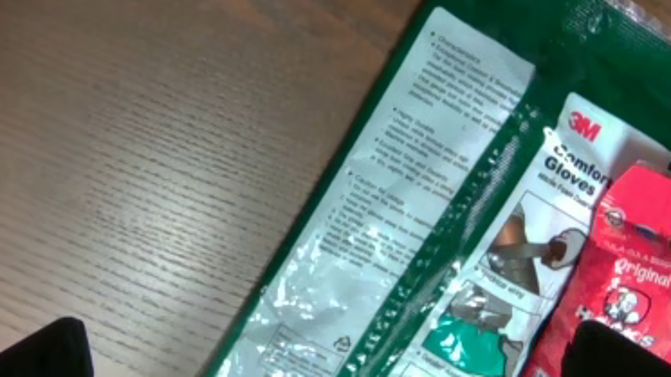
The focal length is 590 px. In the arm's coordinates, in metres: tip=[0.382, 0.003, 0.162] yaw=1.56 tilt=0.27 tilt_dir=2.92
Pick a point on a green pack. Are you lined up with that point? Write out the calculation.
Green pack: at (538, 91)
Where the gripper would land: (294, 146)
Offset right in the image ≈ 0.106 m
Offset up in the image ≈ 0.026 m
Image right, in the arm's axes = (cos(yaw), sin(yaw)) = (cos(1.56), sin(1.56)) = (0.011, 1.000)
Image up, in the arm's axes = (-sin(yaw), cos(yaw)) = (-1.000, 0.011)
Move = offset right × image right + offset up × image up = 0.106 × (0.011, 1.000) + 0.026 × (-1.000, 0.011) = (-0.025, 0.106) m
Goal = tip + move = (0.382, 0.003) + (-0.025, 0.106) = (0.357, 0.109) m
Length of the move = √((-0.025)² + 0.106²) = 0.109 m
Lined up (within 0.02 m)? 0.109 ≥ 0.02, so no
